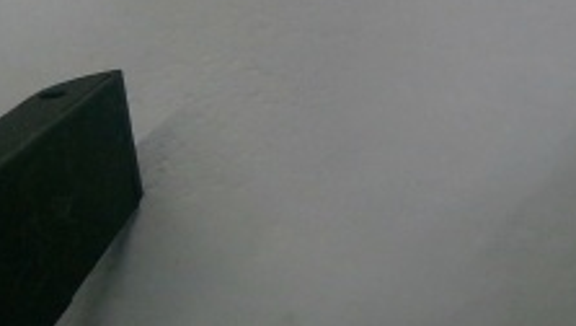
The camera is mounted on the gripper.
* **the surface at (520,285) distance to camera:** 3.5 in
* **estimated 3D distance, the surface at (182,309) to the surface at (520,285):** 2.2 in
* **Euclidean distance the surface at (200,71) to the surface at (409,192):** 1.8 in
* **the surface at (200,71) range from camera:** 4.3 in
